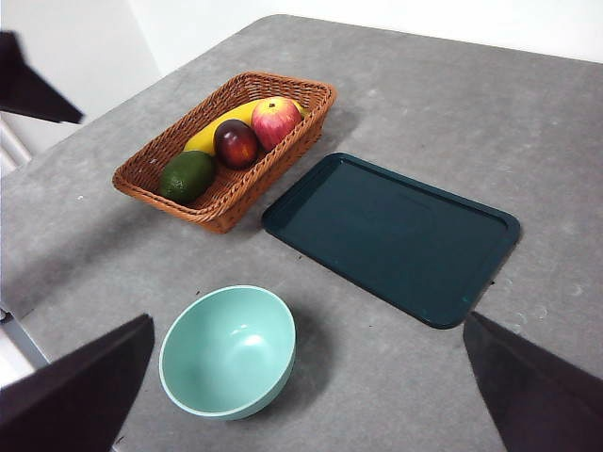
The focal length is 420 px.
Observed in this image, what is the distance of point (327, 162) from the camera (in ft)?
1.927

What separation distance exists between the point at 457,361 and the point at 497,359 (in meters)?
0.299

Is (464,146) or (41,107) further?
(464,146)

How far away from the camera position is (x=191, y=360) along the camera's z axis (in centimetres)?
38.8

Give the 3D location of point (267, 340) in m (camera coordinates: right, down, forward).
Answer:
(-0.040, 0.111, 0.405)

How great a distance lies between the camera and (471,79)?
2.185 ft

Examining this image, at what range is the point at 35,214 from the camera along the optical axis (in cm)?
63.6

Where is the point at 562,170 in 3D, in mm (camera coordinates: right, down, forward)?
(298, -64, 503)

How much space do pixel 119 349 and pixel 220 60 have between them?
0.868m

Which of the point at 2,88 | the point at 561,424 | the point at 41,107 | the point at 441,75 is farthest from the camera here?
the point at 441,75

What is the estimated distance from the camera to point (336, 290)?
0.448 meters

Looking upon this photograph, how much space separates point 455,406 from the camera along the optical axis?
1.151 ft

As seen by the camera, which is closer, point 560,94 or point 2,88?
point 2,88

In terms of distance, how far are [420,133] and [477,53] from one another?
0.760 feet

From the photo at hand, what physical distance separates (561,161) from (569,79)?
0.187 m

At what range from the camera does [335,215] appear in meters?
0.518

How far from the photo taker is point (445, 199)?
0.501m

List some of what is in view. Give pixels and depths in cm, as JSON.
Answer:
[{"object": "dark flat tray", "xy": [391, 236], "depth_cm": 47.9}, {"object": "red-orange fruit", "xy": [275, 121], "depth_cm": 56.8}]
